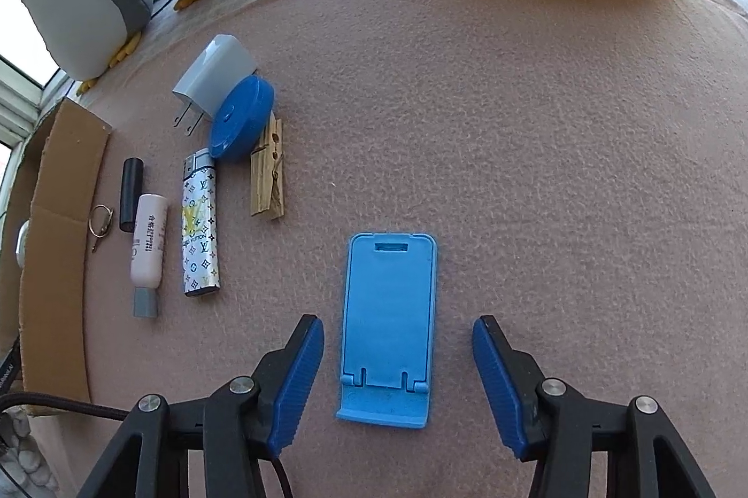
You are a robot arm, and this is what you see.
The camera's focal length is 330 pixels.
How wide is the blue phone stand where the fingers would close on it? approximately 37 mm
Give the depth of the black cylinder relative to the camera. approximately 166 mm
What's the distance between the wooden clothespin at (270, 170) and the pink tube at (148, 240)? approximately 87 mm
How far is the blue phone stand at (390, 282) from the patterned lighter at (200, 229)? approximately 101 mm
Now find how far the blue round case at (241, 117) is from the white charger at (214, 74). approximately 48 mm
